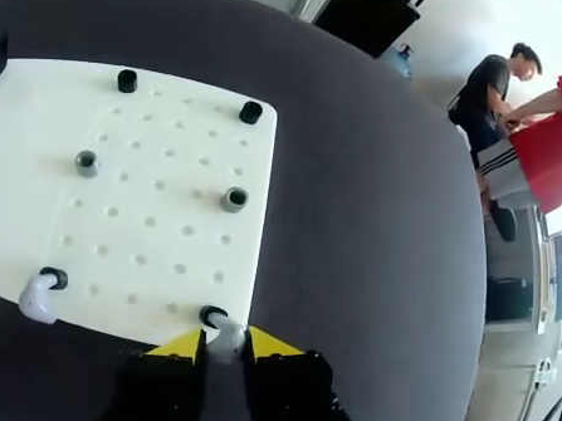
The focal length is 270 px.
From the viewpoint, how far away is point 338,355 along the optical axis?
0.155 metres

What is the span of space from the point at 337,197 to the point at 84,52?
221 mm

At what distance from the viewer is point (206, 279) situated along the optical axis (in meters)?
0.127

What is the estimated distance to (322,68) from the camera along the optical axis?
0.233 metres

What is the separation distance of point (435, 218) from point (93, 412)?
32.4 cm

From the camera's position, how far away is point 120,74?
0.404ft

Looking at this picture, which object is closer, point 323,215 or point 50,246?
point 50,246

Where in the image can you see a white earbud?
(225, 338)

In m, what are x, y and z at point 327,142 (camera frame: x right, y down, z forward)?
(0.037, -0.052, 0.200)

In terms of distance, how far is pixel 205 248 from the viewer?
5.15 inches

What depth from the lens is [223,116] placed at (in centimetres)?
15.8

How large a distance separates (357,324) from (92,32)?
307mm

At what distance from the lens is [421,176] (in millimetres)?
256

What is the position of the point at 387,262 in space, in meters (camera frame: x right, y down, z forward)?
(0.086, 0.038, 0.196)

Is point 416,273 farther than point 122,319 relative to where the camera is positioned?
Yes

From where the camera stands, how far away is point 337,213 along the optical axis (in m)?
0.184

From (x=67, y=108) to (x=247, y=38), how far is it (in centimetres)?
16.2

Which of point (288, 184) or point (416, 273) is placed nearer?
point (288, 184)
